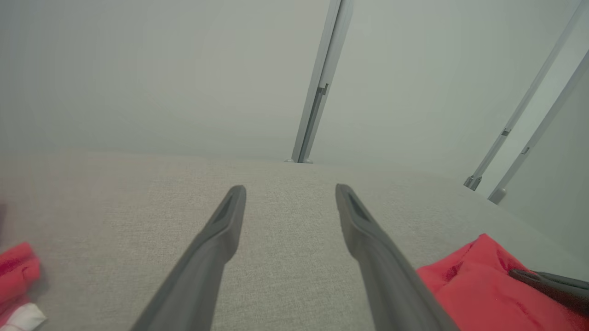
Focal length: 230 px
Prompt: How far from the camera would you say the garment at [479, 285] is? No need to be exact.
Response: ~8in.

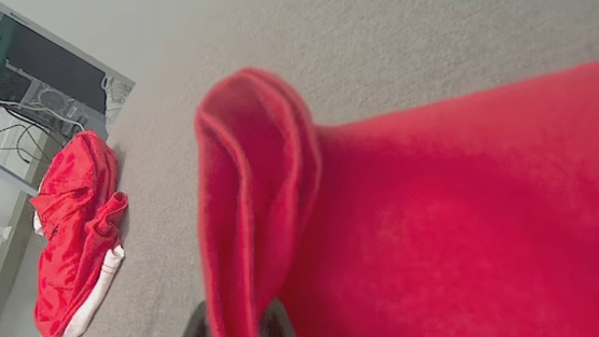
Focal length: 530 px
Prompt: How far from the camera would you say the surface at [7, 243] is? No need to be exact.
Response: ~80in.

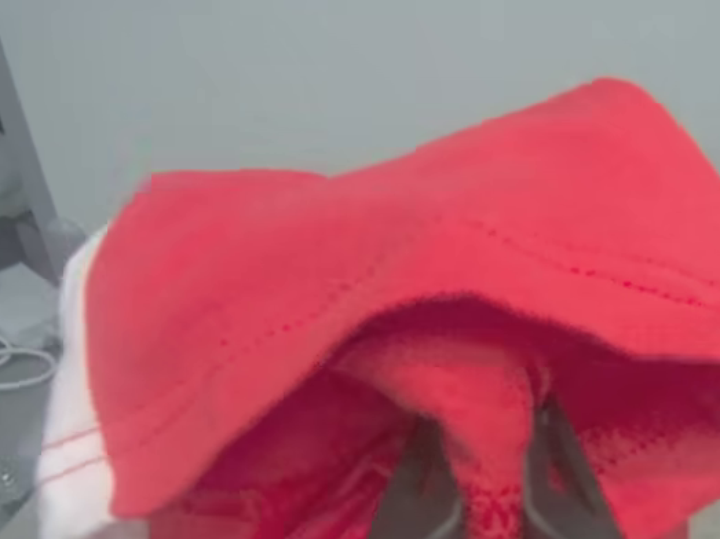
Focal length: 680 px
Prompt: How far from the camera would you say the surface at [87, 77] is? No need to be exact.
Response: ~25in.

